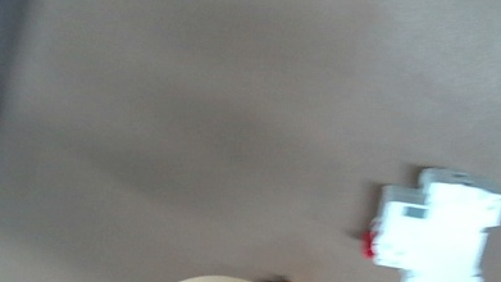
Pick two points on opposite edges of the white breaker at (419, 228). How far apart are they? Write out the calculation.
Actual span ~ 6.6 cm
Opposite edges: (378, 216), (483, 247)
Span in pixels = sqrt((483 - 378)**2 + (247 - 216)**2) = 109 px
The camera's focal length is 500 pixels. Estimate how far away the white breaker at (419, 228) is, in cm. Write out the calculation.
Depth = focal length * actual span / span in pixels = 500 * 6.6 / 109 = 30.3 cm
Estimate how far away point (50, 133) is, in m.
0.37
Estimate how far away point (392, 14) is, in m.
0.30
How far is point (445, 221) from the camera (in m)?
0.30
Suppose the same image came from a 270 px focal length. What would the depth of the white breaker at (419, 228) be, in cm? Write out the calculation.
Depth = focal length * actual span / span in pixels = 270 * 6.6 / 109 = 16.3 cm
